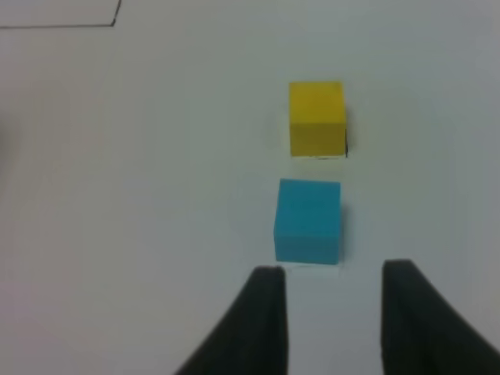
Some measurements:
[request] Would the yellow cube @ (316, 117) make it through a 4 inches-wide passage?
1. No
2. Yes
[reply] 2. Yes
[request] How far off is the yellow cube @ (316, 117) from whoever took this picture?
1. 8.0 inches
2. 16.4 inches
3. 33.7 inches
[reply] 2. 16.4 inches
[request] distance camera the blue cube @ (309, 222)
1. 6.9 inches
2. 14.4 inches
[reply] 2. 14.4 inches
